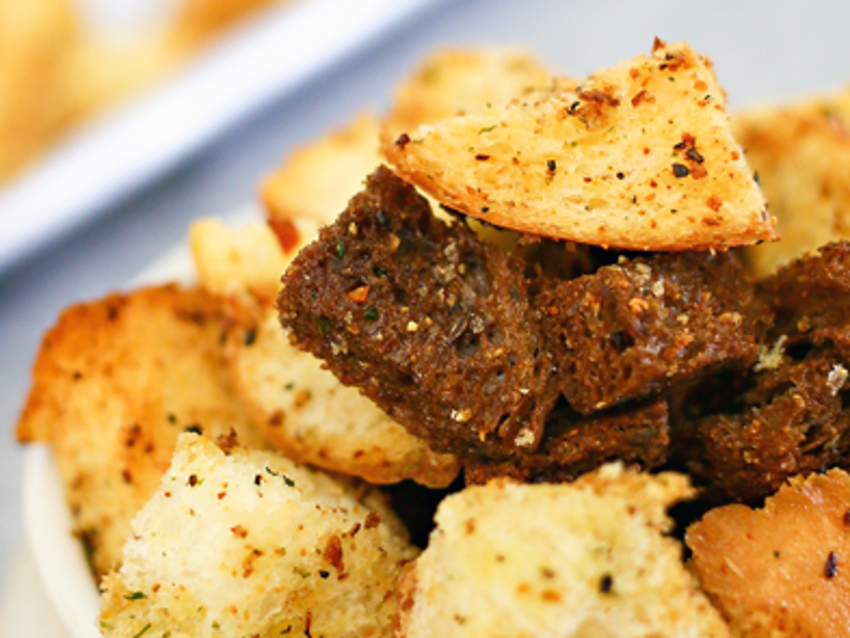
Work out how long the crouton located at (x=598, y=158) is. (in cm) around 3.5 cm
